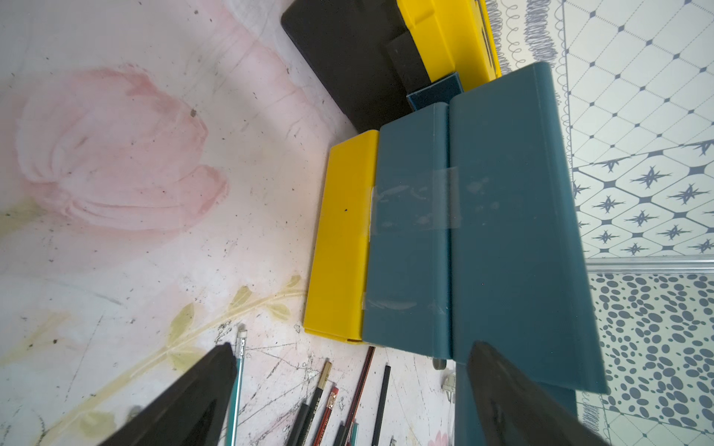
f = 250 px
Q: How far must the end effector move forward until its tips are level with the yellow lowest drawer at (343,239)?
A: 15.7 cm in the pointing direction.
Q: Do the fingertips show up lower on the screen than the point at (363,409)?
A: No.
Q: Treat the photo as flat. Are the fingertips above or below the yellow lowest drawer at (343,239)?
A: The fingertips appear below the yellow lowest drawer at (343,239) in the photo.
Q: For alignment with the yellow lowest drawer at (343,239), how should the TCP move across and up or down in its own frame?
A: Move 0.8 cm left and 4.7 cm down.
